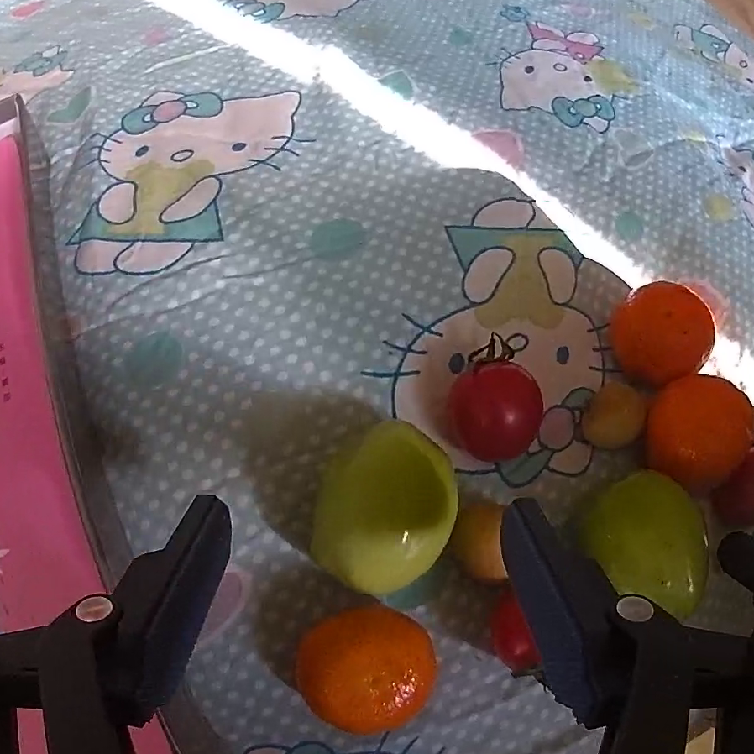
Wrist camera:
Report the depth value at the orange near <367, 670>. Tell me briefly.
Roughly 11.7 cm from the viewpoint.
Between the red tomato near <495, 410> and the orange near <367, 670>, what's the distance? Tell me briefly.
Straight line: 8.4 cm.
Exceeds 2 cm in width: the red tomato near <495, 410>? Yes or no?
yes
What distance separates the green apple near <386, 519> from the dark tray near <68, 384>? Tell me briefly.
Around 10.2 cm.
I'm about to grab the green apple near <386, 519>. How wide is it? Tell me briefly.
It measures about 3.9 cm.
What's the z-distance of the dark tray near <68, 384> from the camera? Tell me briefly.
Close to 13.9 cm.
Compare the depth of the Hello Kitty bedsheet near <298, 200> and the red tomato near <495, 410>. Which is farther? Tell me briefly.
I'd go with the Hello Kitty bedsheet.
